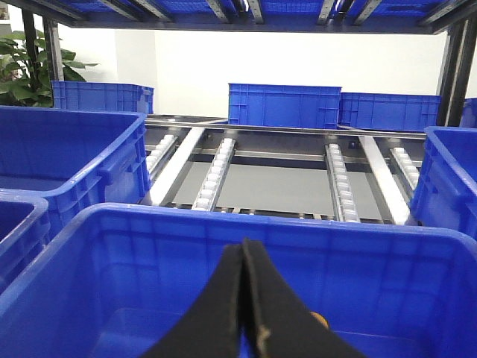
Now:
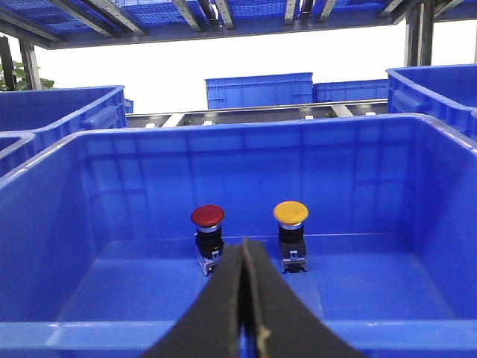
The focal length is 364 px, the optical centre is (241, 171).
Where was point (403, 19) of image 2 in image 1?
[444, 31]
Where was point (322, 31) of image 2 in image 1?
[356, 34]
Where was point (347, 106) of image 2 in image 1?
[375, 138]
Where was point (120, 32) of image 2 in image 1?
[145, 17]
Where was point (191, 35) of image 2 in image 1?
[219, 26]
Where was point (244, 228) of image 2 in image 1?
hidden
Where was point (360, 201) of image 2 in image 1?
[385, 306]
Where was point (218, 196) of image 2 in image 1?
hidden
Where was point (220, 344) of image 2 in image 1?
on the gripper
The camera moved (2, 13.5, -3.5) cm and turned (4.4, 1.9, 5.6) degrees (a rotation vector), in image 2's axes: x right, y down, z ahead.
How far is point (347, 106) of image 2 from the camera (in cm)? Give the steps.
In image 1: (375, 138)
Lens distortion: small
With the camera's turn undone = (375, 138) rotated by (-4.4, -1.9, -5.6) degrees = (358, 154)
Shift in y = 154 - 106 = 48 px
Pixels from centre = 154 - 171 = -17 px
Depth = (focal length * move down - pixels from centre * move ahead) / shift = (364 * 13.5 - (-17) * (-3.5)) / 48 = (4914 - 59.5) / 48 = 4854.5 / 48 = 101.1 cm
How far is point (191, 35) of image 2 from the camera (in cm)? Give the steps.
In image 1: (219, 26)
Lens distortion: small
With the camera's turn undone = (219, 26) rotated by (-4.4, -1.9, -5.6) degrees = (195, 60)
Shift in y = 60 - 35 = 25 px
Pixels from centre = 60 - 171 = -111 px
Depth = (focal length * move down - pixels from centre * move ahead) / shift = (364 * 13.5 - (-111) * (-3.5)) / 25 = (4914 - 388.5) / 25 = 4525.5 / 25 = 181.0 cm
